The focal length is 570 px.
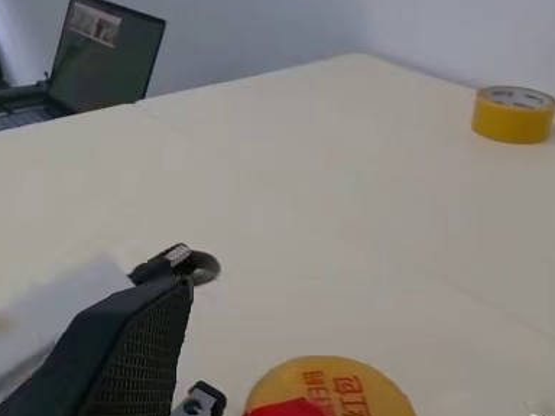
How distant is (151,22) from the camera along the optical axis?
87.9 centimetres

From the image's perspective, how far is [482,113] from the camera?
0.598m

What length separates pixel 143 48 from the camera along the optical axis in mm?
891

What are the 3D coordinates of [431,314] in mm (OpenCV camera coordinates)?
(97, 67, 347)

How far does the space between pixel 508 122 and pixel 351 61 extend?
0.323m

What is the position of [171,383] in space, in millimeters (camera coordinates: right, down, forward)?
(-16, 28, 89)

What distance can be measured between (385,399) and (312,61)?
2.859 feet

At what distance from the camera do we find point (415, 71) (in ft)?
2.620

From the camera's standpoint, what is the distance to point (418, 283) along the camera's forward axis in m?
0.375

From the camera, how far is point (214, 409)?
0.182m

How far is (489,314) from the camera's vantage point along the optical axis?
345mm

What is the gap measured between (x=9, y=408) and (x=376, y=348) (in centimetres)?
27.8

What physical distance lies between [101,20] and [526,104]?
0.681 metres

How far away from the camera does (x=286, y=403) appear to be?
3.90 inches

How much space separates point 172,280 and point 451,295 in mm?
300

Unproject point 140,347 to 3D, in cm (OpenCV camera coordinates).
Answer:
(-1.9, 1.9, 7.9)

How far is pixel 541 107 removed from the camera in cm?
57.1

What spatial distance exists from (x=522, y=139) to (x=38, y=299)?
1.828 ft
